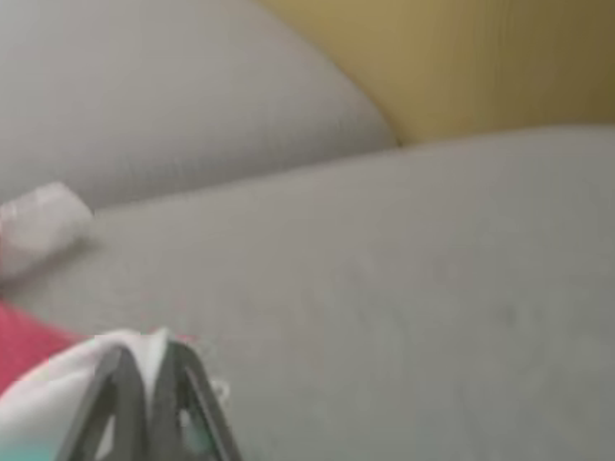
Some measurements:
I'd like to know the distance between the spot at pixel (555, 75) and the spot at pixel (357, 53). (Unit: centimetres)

24

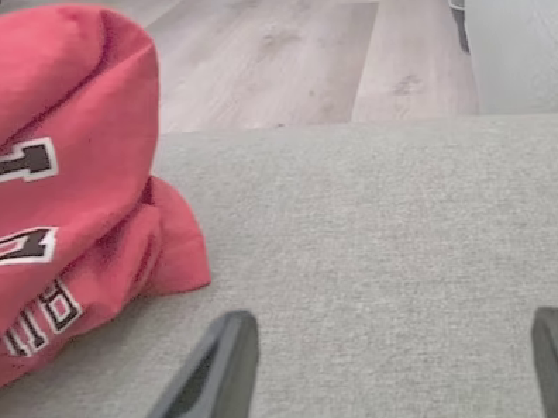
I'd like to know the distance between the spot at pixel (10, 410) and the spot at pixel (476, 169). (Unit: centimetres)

22

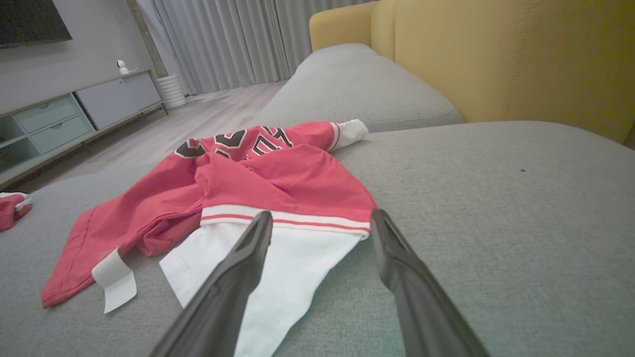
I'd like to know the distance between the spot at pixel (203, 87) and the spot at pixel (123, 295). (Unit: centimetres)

412

